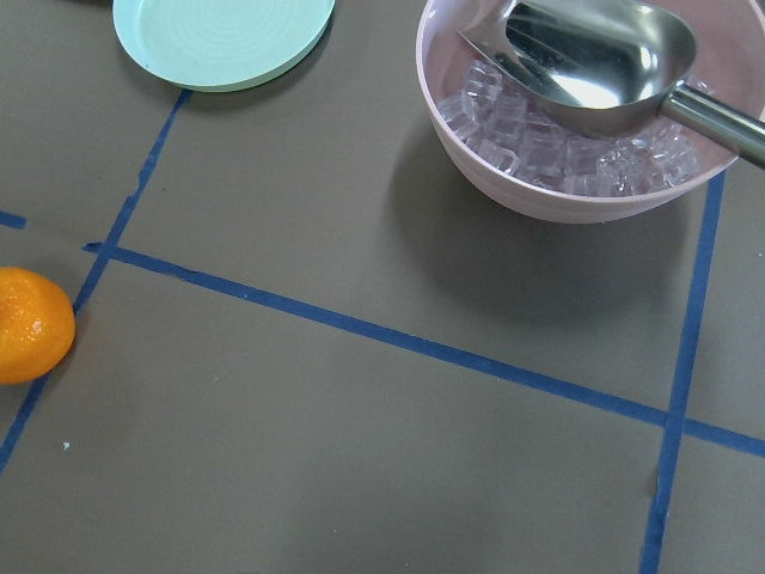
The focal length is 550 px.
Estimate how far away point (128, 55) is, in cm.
45.7
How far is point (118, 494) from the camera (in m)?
0.350
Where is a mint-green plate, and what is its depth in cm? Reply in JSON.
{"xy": [200, 44], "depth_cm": 45.1}
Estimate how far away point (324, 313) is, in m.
0.376
